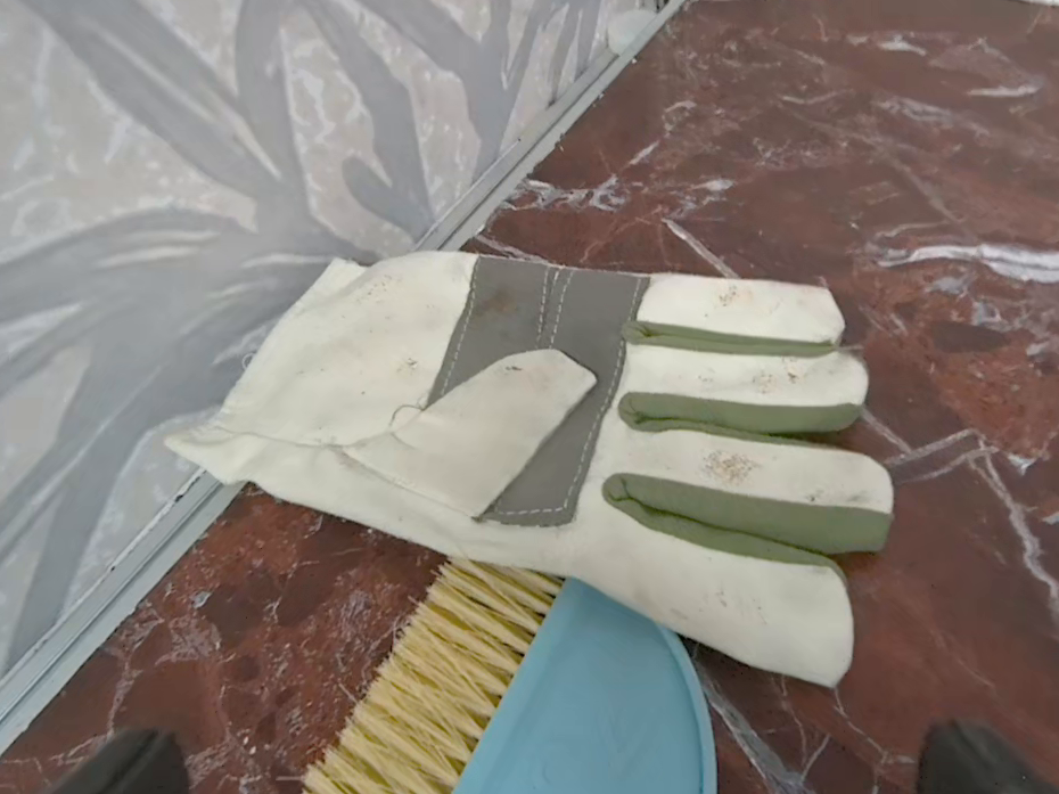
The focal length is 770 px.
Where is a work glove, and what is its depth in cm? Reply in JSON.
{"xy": [534, 416], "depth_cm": 27.8}
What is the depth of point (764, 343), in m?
0.285
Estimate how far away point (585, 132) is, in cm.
40.0
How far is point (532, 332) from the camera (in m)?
0.310
